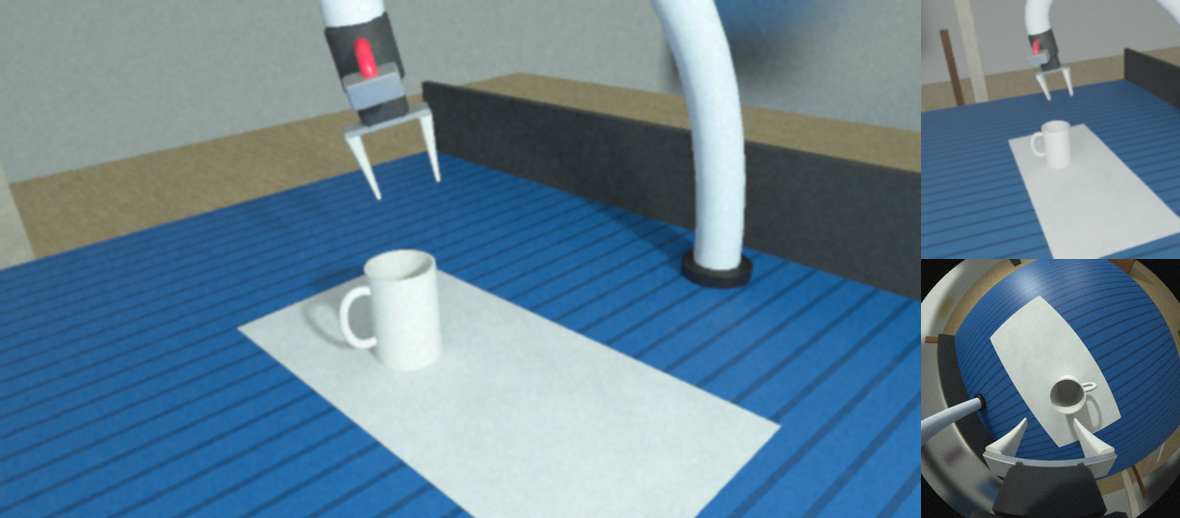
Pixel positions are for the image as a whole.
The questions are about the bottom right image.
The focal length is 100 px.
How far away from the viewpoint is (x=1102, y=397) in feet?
0.92

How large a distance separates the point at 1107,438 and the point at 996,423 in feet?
1.68

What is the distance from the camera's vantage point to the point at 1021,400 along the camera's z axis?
0.34m

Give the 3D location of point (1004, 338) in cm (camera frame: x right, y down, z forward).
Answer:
(-17.7, -19.5, 31.1)

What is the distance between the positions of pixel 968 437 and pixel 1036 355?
1.660 feet

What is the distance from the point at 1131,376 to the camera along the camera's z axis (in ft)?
0.80

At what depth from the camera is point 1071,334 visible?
0.26 m

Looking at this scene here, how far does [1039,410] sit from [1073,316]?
0.35m

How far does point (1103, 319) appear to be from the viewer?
0.23 meters

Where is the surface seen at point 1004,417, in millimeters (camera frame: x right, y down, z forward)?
(-205, 131, 381)

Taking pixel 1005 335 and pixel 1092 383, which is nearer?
pixel 1092 383

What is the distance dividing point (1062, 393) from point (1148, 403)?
14.46 inches

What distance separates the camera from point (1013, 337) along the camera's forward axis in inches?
11.95

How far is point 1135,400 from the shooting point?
0.26 metres

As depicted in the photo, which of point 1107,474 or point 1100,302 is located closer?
point 1100,302

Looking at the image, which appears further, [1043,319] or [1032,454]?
[1032,454]

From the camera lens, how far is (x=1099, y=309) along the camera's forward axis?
0.22m
